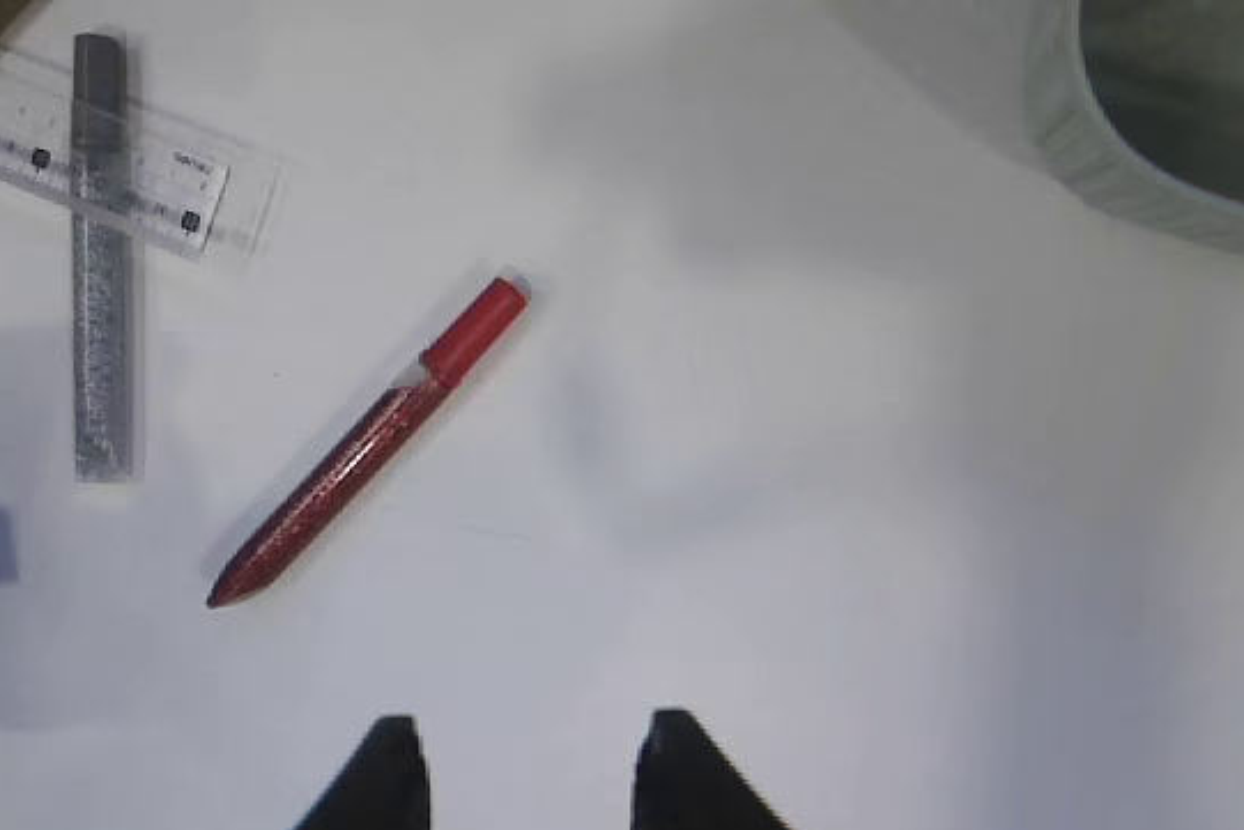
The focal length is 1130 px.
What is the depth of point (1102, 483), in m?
0.296
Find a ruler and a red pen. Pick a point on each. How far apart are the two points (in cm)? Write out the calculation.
Ruler: pixel (28, 139), depth ≈ 34.4 cm
Red pen: pixel (359, 449), depth ≈ 32.5 cm
Offset in the image plane ≈ 13.9 cm
Depth offset = 34.4 - 32.5 = 1.9 cm
Distance = sqrt(offset in the image plane^2 + depth offset^2) = sqrt(13.9^2 + 1.9^2) = 14.0 cm
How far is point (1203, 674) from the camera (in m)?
0.296
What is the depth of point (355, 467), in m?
0.327
